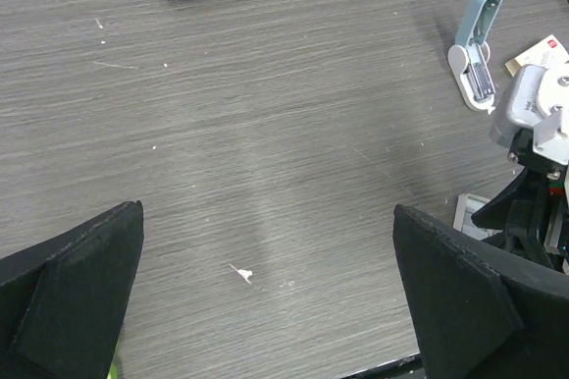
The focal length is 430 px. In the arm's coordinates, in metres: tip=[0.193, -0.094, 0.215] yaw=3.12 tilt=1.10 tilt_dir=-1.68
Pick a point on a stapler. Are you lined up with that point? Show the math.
Stapler: at (469, 52)
Where the gripper would land if lowered straight down: (230, 235)
Offset right in the picture: about 0.212 m
Offset up in the picture: about 0.166 m
Picture right, in the arm's axes = (cos(yaw), sin(yaw)) = (cos(3.12), sin(3.12)) = (-1.000, 0.022)
Picture up, in the arm's axes = (-sin(yaw), cos(yaw)) = (-0.022, -1.000)
Move = offset right * picture right + offset up * picture up = 0.212 * (-1.000, 0.022) + 0.166 * (-0.022, -1.000) = (-0.216, -0.161) m
Goal = tip + move = (0.193, -0.094) + (-0.216, -0.161) = (-0.023, -0.255) m
Distance to move = sqrt((-0.216)^2 + (-0.161)^2) = 0.269 m
Lined up (within 0.02 m)? 0.269 >= 0.02, so no
